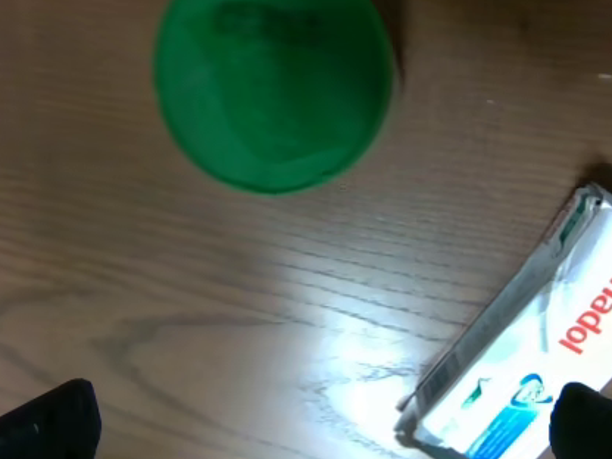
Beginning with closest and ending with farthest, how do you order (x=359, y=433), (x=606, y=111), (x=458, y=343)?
(x=606, y=111) < (x=458, y=343) < (x=359, y=433)

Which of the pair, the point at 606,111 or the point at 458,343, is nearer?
the point at 606,111

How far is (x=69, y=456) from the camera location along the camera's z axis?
0.293 feet

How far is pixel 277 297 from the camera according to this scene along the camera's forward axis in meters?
0.234

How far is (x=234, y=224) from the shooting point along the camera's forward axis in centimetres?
22.9

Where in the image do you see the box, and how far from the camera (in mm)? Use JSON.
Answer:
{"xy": [565, 336], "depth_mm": 180}

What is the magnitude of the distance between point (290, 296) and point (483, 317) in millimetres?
89

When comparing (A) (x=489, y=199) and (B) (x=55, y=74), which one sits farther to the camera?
(B) (x=55, y=74)

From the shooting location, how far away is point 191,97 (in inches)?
5.12

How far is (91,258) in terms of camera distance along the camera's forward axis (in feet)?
0.824

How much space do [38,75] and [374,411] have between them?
0.231 m

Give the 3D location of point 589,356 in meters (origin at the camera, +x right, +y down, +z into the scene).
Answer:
(0.111, 0.050, 0.181)

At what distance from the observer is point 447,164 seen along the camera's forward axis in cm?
20.0

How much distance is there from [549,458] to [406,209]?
5.57 inches

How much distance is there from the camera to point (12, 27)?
0.748 ft

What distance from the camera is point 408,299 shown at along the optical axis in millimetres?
219

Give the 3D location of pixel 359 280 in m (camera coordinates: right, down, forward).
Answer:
(0.025, 0.024, 0.222)

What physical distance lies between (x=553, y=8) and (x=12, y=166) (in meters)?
0.258
